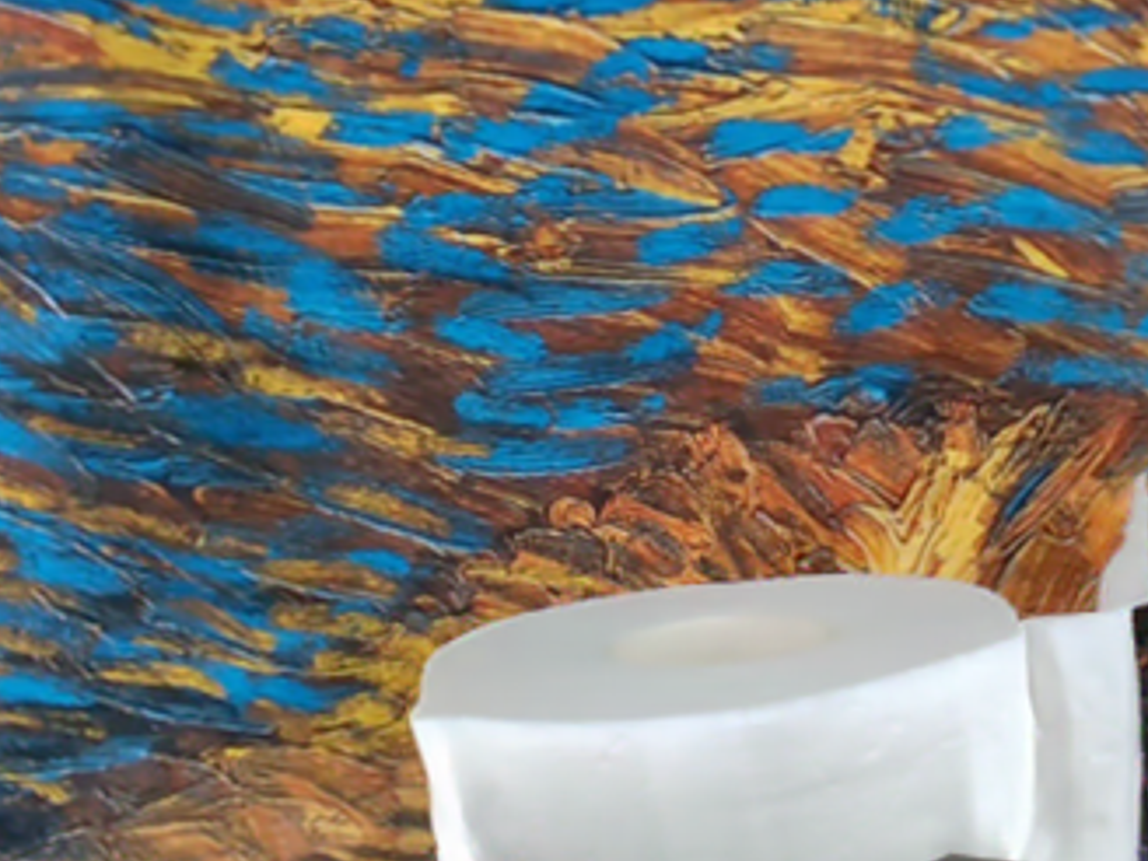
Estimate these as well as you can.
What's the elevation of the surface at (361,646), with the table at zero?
about 0.0 centimeters

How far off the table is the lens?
about 37.2 centimeters

